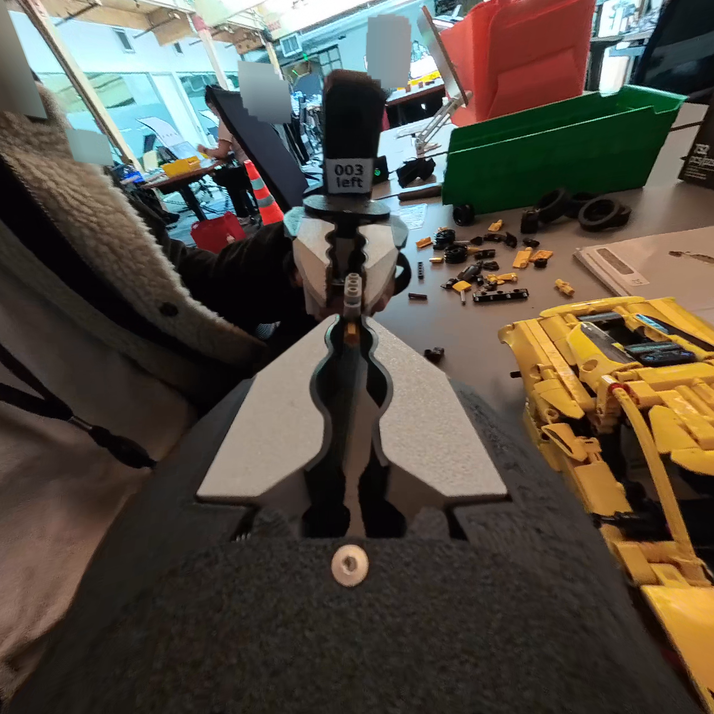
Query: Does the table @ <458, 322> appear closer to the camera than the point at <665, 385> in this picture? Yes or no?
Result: No.
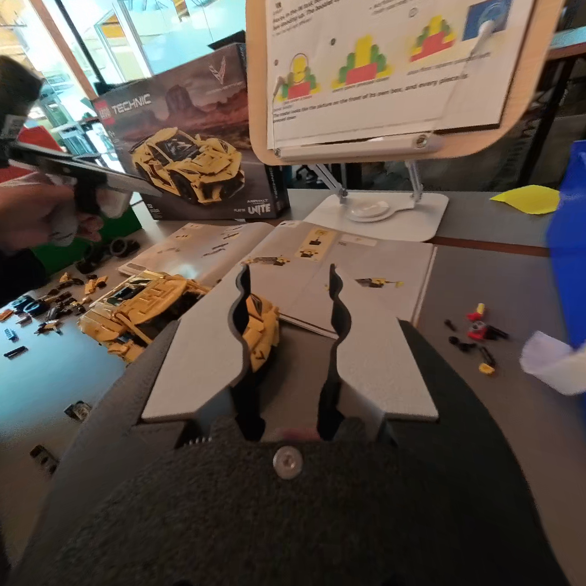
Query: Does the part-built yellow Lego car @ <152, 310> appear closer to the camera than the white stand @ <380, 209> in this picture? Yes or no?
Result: Yes.
